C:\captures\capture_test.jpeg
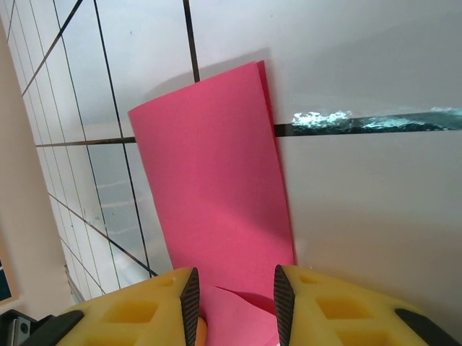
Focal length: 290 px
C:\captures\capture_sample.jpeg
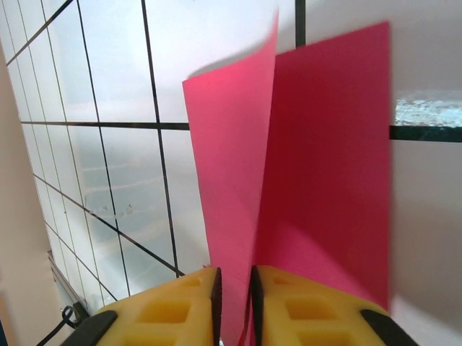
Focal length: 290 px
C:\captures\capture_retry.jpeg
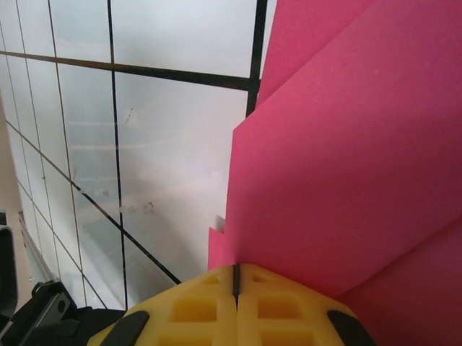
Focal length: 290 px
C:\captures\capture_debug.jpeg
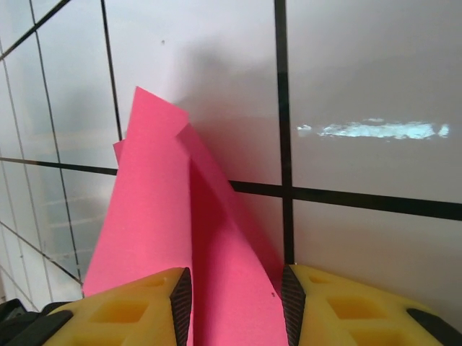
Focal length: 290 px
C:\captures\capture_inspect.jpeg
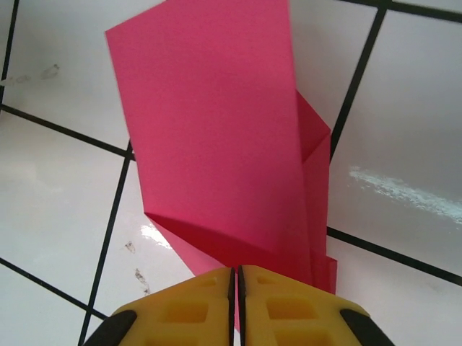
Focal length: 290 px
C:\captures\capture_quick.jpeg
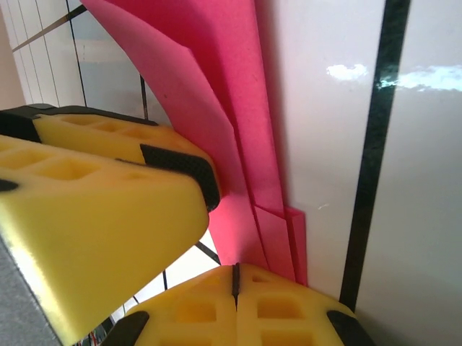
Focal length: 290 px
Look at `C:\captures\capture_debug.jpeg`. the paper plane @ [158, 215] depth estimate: 13.6 cm
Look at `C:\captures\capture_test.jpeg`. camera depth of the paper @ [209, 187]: 12.6 cm
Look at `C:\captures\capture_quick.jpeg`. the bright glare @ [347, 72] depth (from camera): 5.3 cm
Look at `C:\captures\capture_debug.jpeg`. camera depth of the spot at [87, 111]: 17.2 cm
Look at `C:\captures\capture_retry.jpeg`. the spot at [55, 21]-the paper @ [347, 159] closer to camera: the paper @ [347, 159]
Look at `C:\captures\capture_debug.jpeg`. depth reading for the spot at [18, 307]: 18.5 cm
